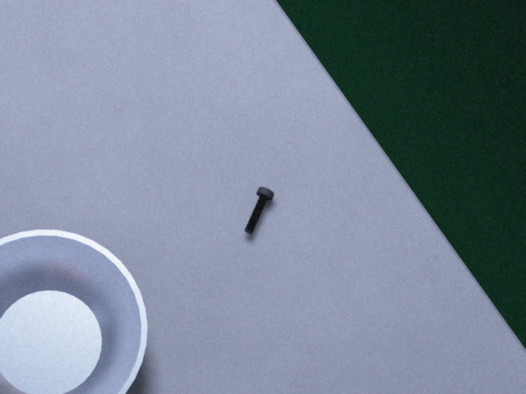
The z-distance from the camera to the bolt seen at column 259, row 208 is 35 in.
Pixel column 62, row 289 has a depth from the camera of 35 in.
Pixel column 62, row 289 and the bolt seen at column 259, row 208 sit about 5 in from each other.
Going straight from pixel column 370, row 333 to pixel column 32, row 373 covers 7 in.
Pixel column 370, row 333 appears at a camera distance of 34 in.
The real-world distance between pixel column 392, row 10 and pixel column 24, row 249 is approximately 21 in.
